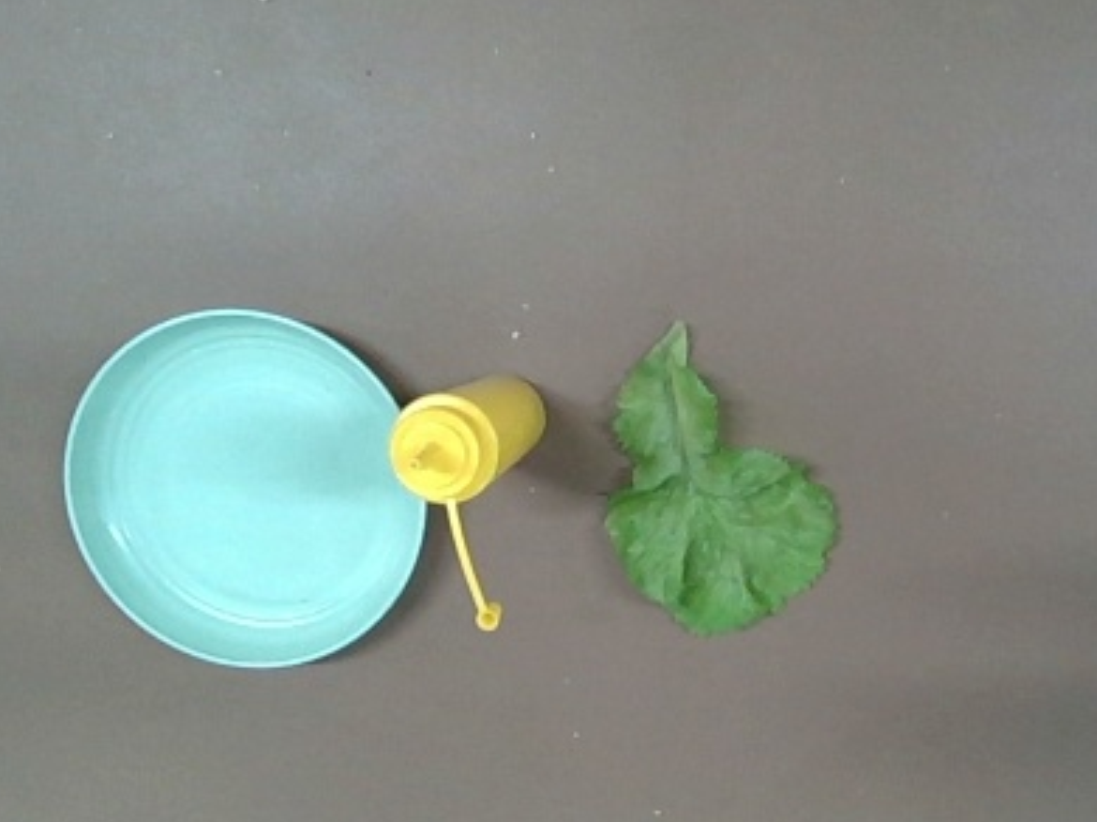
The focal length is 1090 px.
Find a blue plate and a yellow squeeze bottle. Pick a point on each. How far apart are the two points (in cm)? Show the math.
Blue plate: pixel (237, 505), depth ~ 60.9 cm
Yellow squeeze bottle: pixel (457, 440), depth ~ 45.3 cm
Gap in the image plane ~ 16.2 cm
Depth gap = 60.9 - 45.3 = 15.6 cm
Straight-line distance = sqrt(gap in the image plane**2 + depth gap**2) = sqrt(16.2**2 + 15.6**2) = 22.5 cm
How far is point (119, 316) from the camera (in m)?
0.597
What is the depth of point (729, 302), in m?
0.591
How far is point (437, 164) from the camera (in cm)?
57.9
